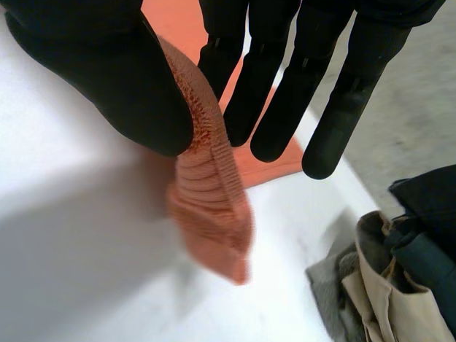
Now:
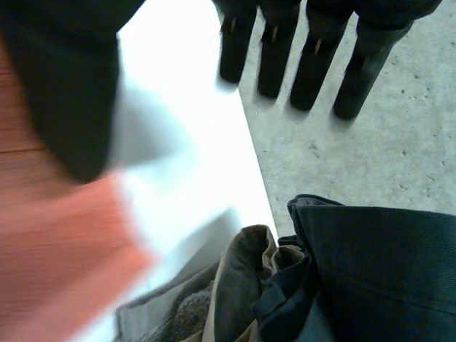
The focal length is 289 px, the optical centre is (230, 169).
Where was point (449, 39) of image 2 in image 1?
out of view
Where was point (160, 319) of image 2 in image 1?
[331, 271]
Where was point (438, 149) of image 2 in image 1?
out of view
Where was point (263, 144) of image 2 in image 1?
[353, 154]
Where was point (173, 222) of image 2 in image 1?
[313, 222]
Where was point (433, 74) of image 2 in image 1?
out of view
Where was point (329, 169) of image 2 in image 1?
[420, 157]
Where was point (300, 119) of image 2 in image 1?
[378, 125]
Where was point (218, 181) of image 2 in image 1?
[330, 191]
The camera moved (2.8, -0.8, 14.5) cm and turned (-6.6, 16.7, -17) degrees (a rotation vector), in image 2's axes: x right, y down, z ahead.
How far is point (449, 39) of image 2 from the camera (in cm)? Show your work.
Same point in image 1: out of view, so can't triangulate
Estimated depth ≈ 42.4 cm
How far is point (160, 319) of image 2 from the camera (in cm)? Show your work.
Same point in image 1: (331, 271)
Lens distortion: small
Corrected for the turn = (331, 271) rotated by (6.6, -16.7, 17) degrees = (216, 243)
Parallax in y = 243 - 319 = -76 px
Pixels from centre = 243 - 169 = 74 px
Depth = (focal length * move down - pixels from centre * move ahead) / parallax = (289 * (-0.8) - 74 * 14.5) / (-76) = (-231.2 - 1073) / (-76) = -1304.2 / (-76) = 17.2 cm
